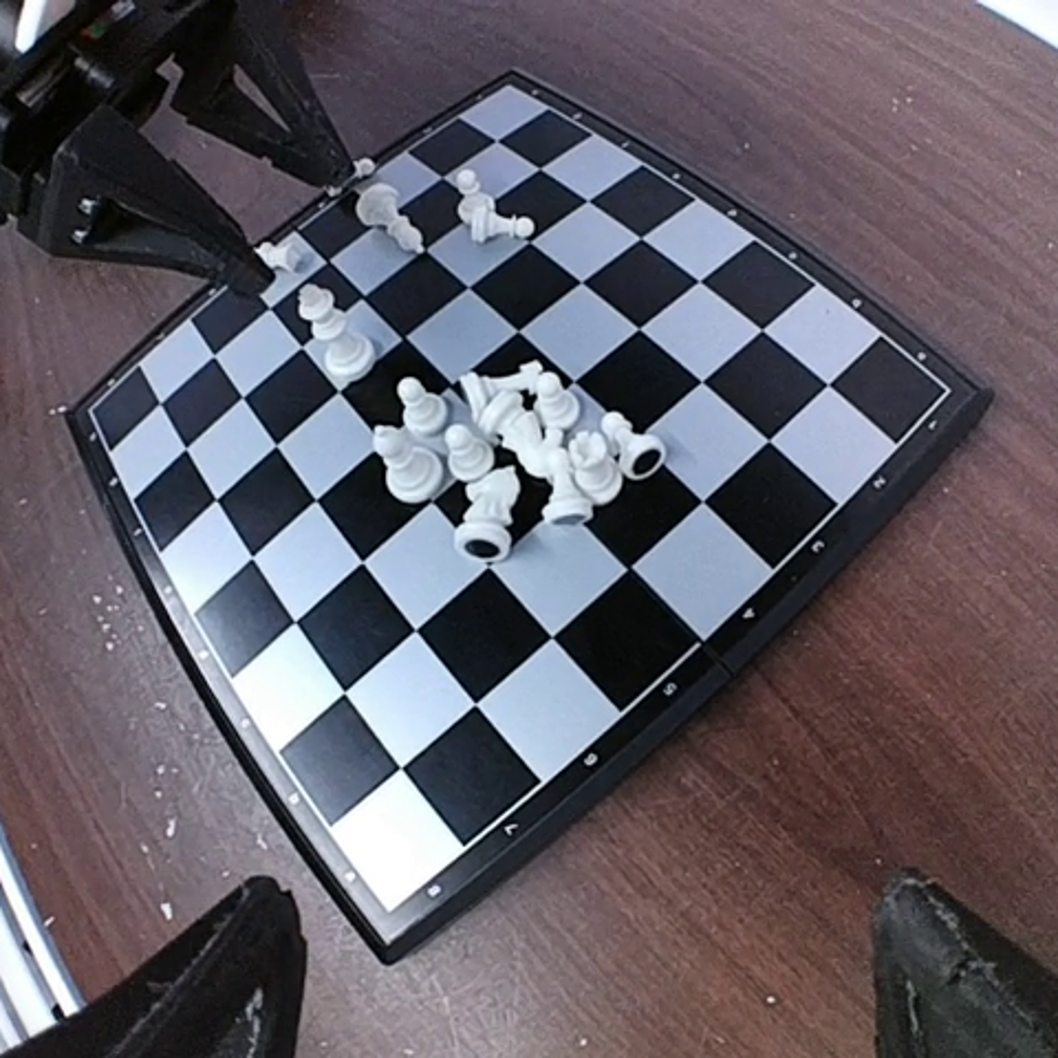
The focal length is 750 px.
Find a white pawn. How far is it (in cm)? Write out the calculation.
Position in the image: (415, 468)
Opposite edges: (398, 429), (422, 500)
Size in pixels = √((422 - 398)² + (500 - 429)²) = 75 px
Real size ≈ 2.6 cm
Depth = focal length · real size / size in pixels = 750 · 2.6 / 75 = 26.0 cm
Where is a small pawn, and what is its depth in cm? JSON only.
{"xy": [640, 450], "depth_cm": 23.3}
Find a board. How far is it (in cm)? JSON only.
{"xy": [424, 704], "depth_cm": 22.8}
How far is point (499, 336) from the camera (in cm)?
27.2
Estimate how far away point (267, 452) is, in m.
0.268
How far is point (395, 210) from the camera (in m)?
0.292
